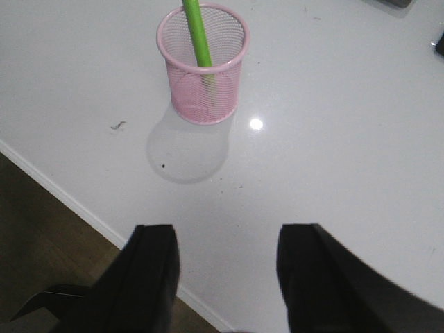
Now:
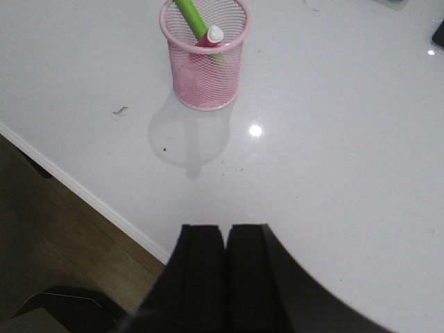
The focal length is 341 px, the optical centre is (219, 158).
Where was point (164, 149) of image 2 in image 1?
[163, 165]
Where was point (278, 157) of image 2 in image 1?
[277, 173]
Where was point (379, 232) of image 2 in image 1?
[379, 251]
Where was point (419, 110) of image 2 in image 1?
[420, 124]
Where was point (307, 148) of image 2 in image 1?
[307, 164]
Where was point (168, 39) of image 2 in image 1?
[165, 58]
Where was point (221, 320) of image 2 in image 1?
on the gripper
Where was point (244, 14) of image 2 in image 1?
[243, 32]
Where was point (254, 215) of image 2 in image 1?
[253, 234]
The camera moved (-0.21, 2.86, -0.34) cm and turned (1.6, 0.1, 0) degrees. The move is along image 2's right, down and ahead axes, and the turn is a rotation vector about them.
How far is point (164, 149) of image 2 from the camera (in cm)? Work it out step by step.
Same point in image 1: (163, 165)
Lens distortion: small
Without the rotation = (163, 165) rotated by (-1.6, -0.1, 0) degrees = (162, 175)
Parallax in y = 175 - 149 = 26 px
Pixels from centre = 175 - 158 = 17 px
Depth = (focal length * move down - pixels from centre * move ahead) / parallax = (341 * 2.86 - 17 * (-0.34)) / 26 = (975.26 - (-5.78)) / 26 = 981.04 / 26 = 37.7 cm
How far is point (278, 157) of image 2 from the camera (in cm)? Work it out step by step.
Same point in image 1: (277, 173)
Lens distortion: small
Without the rotation = (277, 173) rotated by (-1.6, -0.1, 0) degrees = (276, 183)
Parallax in y = 183 - 157 = 26 px
Pixels from centre = 183 - 158 = 25 px
Depth = (focal length * move down - pixels from centre * move ahead) / parallax = (341 * 2.86 - 25 * (-0.34)) / 26 = (975.26 - (-8.5)) / 26 = 983.76 / 26 = 37.8 cm
